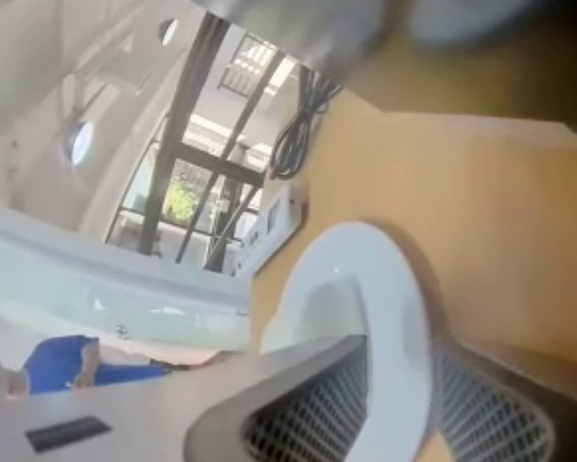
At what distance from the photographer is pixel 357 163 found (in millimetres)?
208

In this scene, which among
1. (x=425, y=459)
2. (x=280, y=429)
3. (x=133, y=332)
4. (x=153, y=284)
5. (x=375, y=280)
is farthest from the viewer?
(x=133, y=332)

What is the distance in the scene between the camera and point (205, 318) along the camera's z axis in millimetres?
1869

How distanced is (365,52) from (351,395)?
11.9 cm

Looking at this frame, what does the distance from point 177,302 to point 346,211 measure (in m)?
1.660

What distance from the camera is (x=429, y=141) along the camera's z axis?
144 mm

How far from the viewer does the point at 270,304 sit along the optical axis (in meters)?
0.291

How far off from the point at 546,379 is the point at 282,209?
23.3cm

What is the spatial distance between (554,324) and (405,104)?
10.3 cm

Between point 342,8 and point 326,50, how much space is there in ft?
0.111

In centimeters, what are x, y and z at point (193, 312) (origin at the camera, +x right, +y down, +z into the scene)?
(-55.6, 46.4, 179.3)

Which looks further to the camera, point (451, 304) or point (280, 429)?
point (451, 304)

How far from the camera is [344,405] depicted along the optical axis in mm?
99

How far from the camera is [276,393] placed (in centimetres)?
7.4

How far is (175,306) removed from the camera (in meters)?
1.726

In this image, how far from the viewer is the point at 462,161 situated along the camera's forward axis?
0.120 meters

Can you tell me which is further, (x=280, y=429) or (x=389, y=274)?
(x=389, y=274)

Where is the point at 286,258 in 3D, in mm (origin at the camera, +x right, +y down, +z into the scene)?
(-2, 25, 283)

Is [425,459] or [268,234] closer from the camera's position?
[425,459]

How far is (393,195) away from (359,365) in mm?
98

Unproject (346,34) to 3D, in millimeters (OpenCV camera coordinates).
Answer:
(14, -59, 78)

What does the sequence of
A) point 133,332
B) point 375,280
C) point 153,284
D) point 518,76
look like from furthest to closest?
1. point 133,332
2. point 153,284
3. point 375,280
4. point 518,76

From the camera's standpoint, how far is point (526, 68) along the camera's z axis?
0.151 feet
